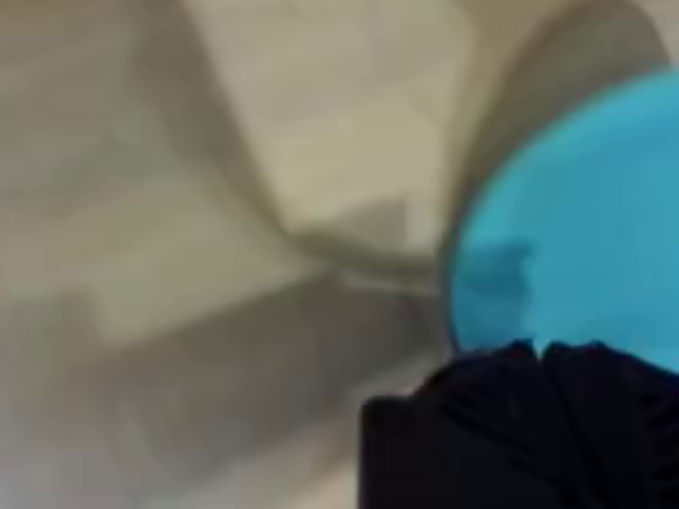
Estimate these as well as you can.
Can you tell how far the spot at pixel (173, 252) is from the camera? roughly 15.5 centimetres
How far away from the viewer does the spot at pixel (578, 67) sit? roughly 20.9 centimetres
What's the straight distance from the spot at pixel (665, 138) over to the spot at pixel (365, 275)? roughly 8.3 centimetres
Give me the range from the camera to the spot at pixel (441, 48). roughly 17.7 centimetres
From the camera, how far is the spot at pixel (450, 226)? roughly 20.6 centimetres
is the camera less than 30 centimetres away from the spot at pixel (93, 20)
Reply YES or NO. YES
